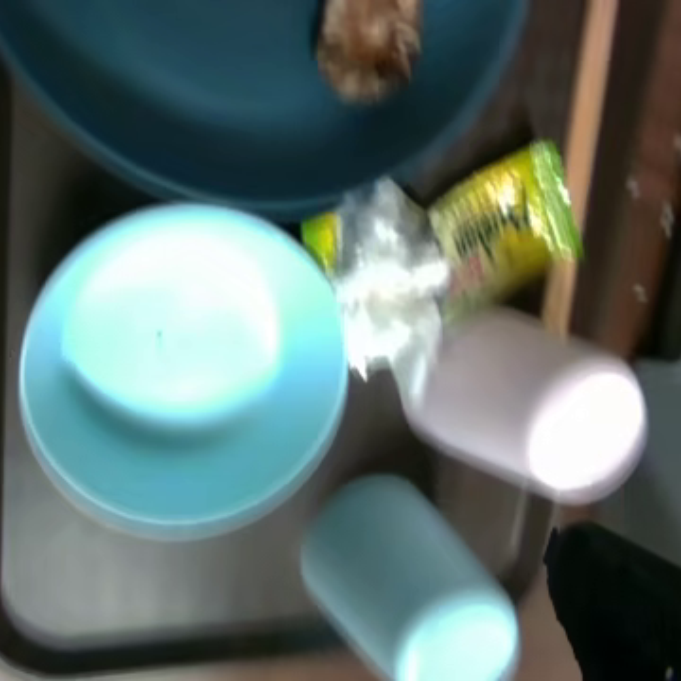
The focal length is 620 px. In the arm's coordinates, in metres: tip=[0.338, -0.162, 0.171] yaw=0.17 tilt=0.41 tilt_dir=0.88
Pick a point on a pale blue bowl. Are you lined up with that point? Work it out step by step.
Pale blue bowl: at (178, 460)
Spot straight below the gripper: (130, 348)
Error right in the image: about 0.017 m
Error up in the image: about -0.045 m
Image right, in the arm's axes = (cos(yaw), sin(yaw)) = (cos(0.17), sin(0.17)) = (0.986, 0.169)
Image up, in the arm's axes = (-sin(yaw), cos(yaw)) = (-0.169, 0.986)
Move = error right * image right + error up * image up = 0.017 * (0.986, 0.169) + (-0.045) * (-0.169, 0.986) = (0.024, -0.041) m
Target = tip + move = (0.338, -0.162) + (0.024, -0.041) = (0.362, -0.203) m
Length of the move = sqrt(0.024^2 + (-0.041)^2) = 0.048 m
Lined up (within 0.02 m)? 0.048 >= 0.02, so no
